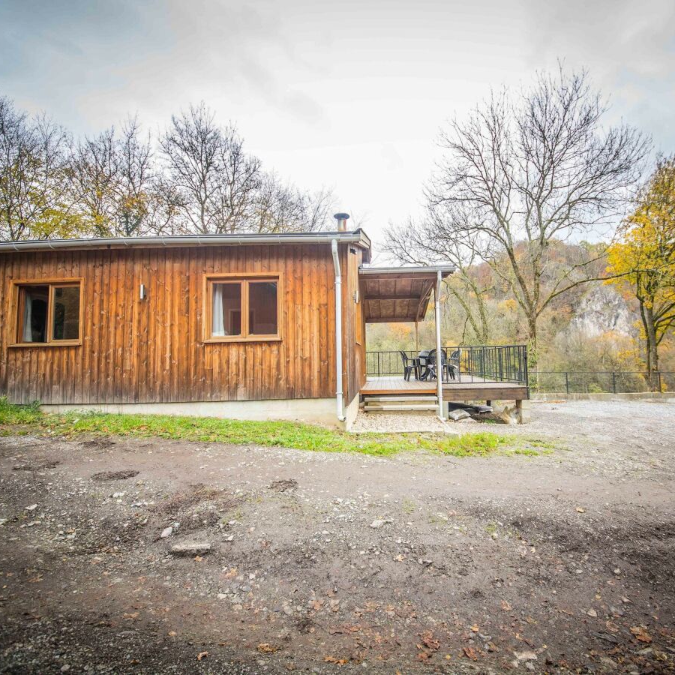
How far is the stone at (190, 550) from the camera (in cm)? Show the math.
Opposite edges: (169, 549), (212, 549)
Physical size ≈ 31.4 cm
Size in pixels = 212 - 169 = 43 px
Focal length ≈ 350 px
Depth = focal length × physical size / size in pixels = 350 × 31.4 / 43 = 255.6 cm
